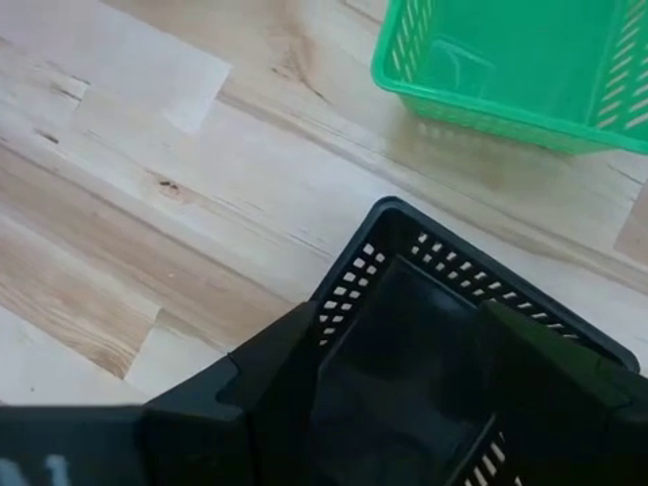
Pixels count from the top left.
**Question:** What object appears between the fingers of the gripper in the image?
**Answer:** A black basket with perforated sides appears between the fingers of the gripper.

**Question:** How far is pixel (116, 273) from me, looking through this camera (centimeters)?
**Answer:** 24.5

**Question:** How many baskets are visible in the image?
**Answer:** Two baskets are visible in the image.

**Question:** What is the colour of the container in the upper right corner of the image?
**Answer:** The container in the upper right corner is green.

